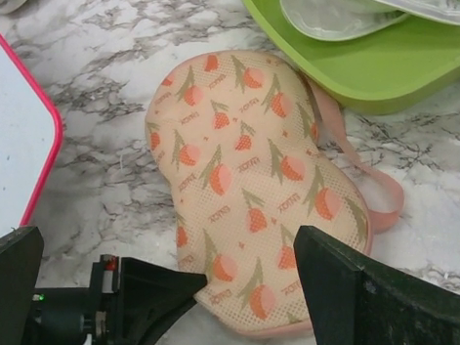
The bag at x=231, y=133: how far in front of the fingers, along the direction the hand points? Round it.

approx. 0.23 meters

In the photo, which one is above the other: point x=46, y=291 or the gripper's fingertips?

the gripper's fingertips

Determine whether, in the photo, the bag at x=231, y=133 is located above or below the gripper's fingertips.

above

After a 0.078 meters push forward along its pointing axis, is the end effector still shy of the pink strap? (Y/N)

Y

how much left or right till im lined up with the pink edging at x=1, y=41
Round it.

0.18 meters left

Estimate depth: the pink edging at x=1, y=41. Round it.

approx. 0.43 meters

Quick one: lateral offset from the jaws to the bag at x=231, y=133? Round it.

0.06 meters right

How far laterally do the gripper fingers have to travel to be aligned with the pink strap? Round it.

0.19 meters right

